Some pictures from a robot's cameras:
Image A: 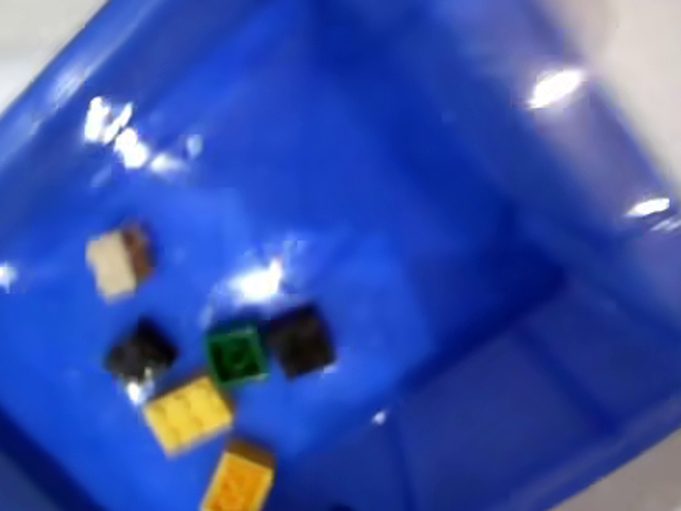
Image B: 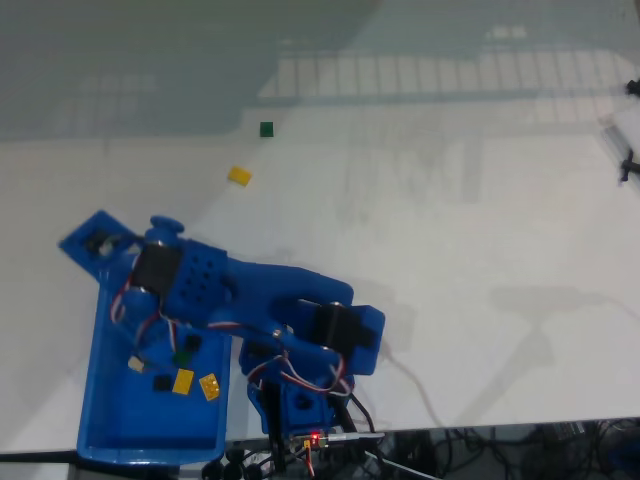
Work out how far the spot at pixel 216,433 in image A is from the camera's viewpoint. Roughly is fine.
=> 186 millimeters.
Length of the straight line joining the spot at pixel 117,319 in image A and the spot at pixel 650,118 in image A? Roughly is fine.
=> 164 millimeters.
